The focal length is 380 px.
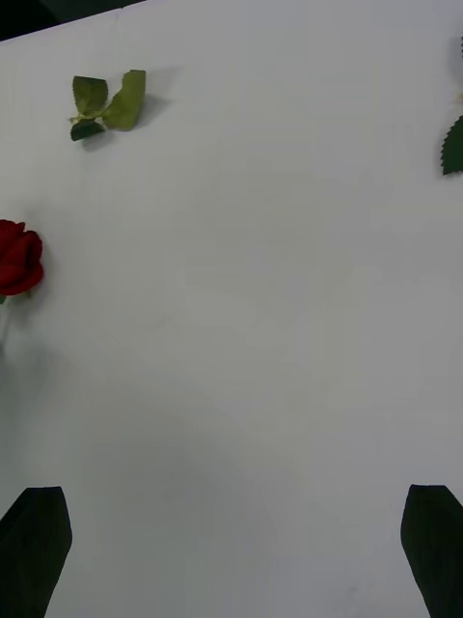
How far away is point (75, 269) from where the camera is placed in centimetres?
36.0

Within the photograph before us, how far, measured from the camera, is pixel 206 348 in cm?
28.4

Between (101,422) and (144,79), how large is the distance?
29.7 centimetres

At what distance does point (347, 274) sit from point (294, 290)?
0.118 ft

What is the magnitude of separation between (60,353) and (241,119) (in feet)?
0.858

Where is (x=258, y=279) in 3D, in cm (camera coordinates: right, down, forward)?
(2.2, -2.2, 27.0)

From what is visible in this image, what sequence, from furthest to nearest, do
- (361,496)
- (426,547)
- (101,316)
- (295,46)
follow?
(101,316) > (295,46) > (361,496) > (426,547)

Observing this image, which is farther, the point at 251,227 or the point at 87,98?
the point at 87,98

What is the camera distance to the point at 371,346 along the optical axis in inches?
9.05

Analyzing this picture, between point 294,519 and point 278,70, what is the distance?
0.314 meters

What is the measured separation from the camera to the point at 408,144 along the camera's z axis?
0.761 feet

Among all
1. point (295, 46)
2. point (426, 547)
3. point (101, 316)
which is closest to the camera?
point (426, 547)

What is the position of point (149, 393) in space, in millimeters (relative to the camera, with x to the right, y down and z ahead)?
(-61, 67, 303)

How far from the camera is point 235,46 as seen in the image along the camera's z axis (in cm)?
30.0

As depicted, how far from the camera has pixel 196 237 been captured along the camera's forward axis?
29.9cm

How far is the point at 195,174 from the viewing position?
30.6 centimetres

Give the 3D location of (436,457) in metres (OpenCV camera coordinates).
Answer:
(0.116, 0.081, 0.208)

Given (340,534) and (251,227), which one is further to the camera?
(251,227)

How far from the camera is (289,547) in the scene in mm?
239

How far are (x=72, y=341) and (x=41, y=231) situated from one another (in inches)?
5.00

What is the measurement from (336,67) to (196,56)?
127mm

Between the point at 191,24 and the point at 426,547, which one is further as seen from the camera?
the point at 191,24

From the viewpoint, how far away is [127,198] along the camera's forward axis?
1.109 feet
